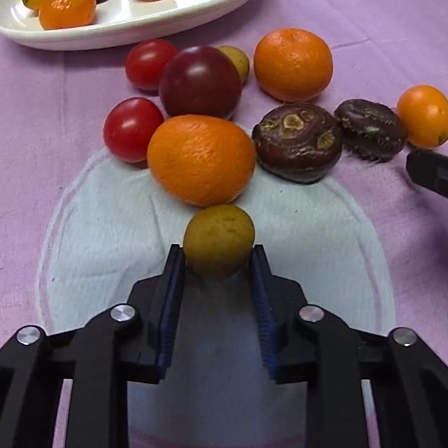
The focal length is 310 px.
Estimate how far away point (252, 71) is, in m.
0.187
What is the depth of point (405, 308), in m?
0.116
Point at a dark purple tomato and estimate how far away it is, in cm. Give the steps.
Position in the image: (198, 80)
Opposite edges: (161, 80), (241, 83)
Apparent size = √((241 - 161)² + (83 - 80)²) = 80 px
Physical size ≈ 3.8 cm
Distance = focal length × physical size / apparent size = 310 × 3.8 / 80 = 14.7 cm
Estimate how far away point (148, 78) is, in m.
0.159
